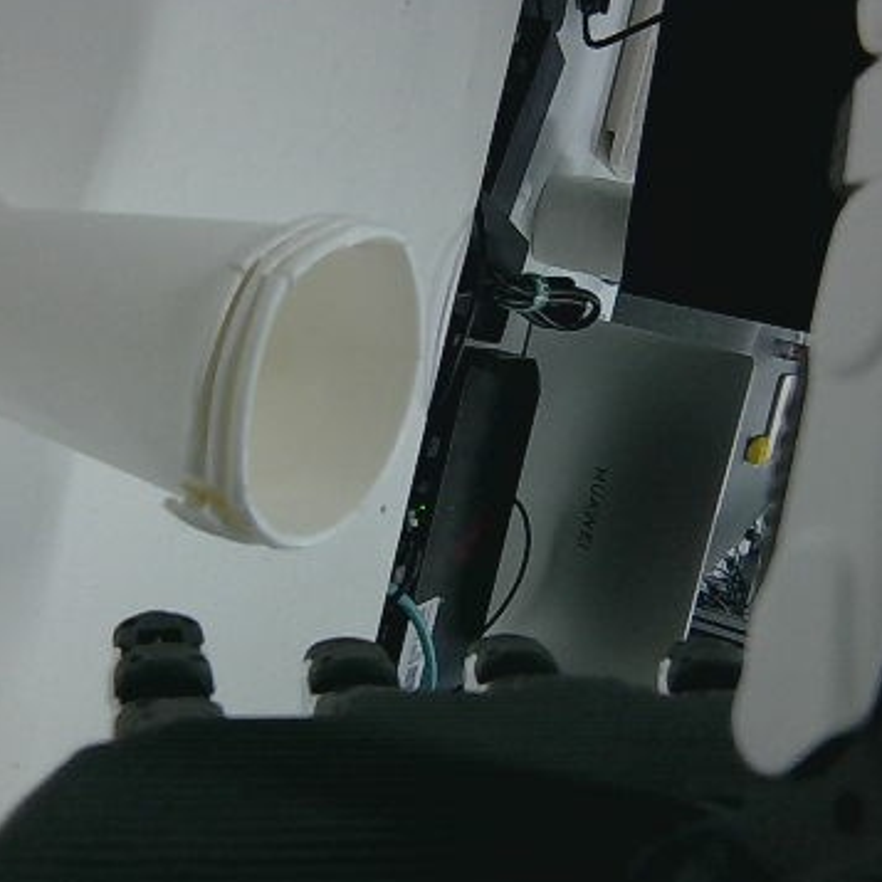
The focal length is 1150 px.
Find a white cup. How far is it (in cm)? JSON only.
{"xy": [169, 369], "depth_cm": 24.0}
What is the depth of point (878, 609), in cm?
7.9
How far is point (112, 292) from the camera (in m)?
0.254
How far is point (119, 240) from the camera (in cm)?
26.6
